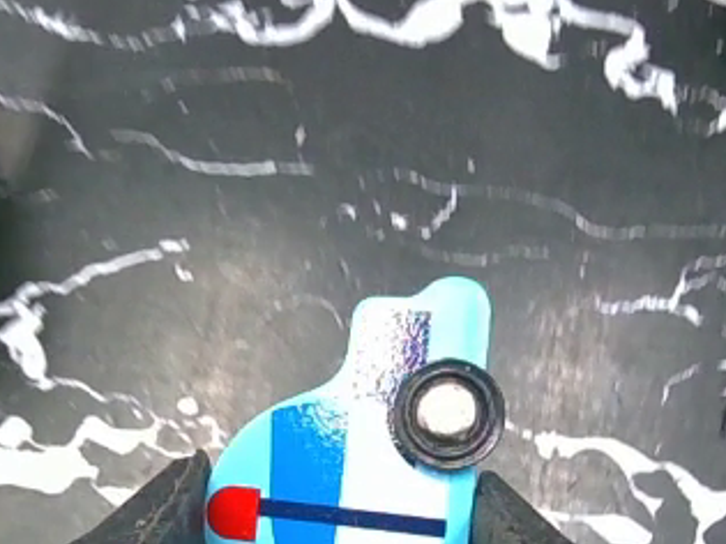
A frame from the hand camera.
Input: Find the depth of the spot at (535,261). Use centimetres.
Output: 24.0 centimetres
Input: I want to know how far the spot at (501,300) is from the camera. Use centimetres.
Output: 23.5 centimetres
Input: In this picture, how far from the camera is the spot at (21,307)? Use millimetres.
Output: 229 millimetres
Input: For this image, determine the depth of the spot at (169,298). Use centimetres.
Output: 23.2 centimetres
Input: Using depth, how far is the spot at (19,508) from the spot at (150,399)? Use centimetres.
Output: 4.1 centimetres
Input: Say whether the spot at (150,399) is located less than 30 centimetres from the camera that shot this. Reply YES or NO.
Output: YES
